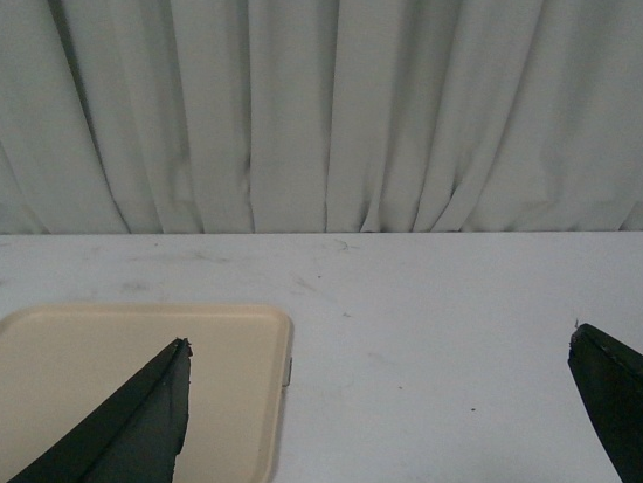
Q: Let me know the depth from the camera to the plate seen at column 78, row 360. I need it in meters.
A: about 0.448 meters
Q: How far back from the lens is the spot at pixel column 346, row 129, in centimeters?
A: about 52.8 centimeters
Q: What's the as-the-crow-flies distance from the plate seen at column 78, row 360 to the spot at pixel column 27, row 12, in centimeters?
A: about 34.5 centimeters
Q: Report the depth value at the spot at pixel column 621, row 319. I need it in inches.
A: about 19.6 inches
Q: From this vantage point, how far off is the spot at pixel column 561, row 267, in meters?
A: about 0.581 meters
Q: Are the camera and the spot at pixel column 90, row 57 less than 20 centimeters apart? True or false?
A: false
